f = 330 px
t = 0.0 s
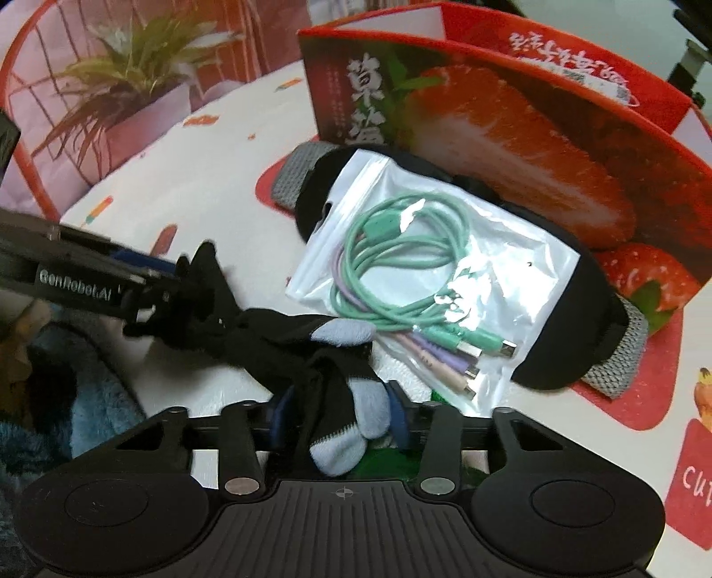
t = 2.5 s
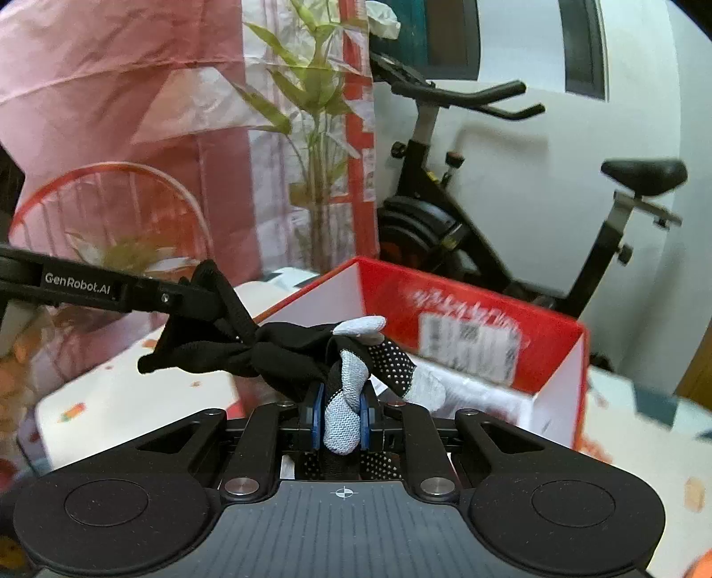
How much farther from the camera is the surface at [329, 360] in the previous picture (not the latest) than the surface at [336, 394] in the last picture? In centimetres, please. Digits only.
2.6
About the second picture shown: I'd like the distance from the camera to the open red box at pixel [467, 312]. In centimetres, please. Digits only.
36.4
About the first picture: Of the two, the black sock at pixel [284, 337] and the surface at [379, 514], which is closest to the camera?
surface at [379, 514]
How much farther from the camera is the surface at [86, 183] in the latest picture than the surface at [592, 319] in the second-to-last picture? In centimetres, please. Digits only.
20.7
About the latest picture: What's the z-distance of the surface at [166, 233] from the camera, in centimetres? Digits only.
48.7
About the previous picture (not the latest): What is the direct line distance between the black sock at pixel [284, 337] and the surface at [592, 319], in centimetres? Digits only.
16.1
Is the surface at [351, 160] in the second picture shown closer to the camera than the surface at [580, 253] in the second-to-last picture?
No.
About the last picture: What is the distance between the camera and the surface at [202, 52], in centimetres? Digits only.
39.2
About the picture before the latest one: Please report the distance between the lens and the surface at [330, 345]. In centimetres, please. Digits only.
14.9
